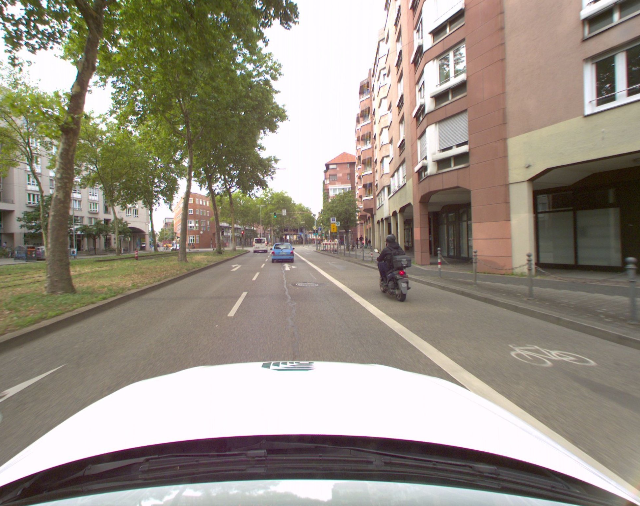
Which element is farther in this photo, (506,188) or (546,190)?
(546,190)

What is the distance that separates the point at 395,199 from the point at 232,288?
1697 cm

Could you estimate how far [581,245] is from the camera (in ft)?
41.3

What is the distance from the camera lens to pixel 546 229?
44.4 ft

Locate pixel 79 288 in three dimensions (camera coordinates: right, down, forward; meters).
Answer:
(-6.71, 0.99, 8.19)

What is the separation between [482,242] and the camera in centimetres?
1260

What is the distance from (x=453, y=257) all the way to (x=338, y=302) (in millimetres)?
14132

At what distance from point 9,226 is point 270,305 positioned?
170ft

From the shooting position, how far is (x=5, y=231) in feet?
127

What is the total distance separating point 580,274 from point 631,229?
7.28 feet

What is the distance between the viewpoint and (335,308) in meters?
7.22

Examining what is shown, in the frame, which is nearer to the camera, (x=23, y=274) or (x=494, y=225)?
(x=494, y=225)

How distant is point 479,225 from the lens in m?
12.6

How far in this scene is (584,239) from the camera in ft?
41.1

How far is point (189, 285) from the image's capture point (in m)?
10.5

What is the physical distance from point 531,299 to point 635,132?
5312 millimetres

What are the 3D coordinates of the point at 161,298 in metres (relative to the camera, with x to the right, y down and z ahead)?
(-4.20, 1.19, 7.98)

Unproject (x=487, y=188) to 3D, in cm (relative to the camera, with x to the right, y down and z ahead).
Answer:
(594, -232, 1229)

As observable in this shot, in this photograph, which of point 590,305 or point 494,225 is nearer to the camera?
point 590,305

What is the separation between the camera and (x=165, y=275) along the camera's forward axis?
11.6m

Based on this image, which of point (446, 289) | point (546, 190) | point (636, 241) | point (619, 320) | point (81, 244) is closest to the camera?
point (619, 320)

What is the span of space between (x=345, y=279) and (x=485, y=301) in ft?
16.5

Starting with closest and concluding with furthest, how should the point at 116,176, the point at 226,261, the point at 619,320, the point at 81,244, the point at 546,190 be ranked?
1. the point at 619,320
2. the point at 546,190
3. the point at 226,261
4. the point at 116,176
5. the point at 81,244
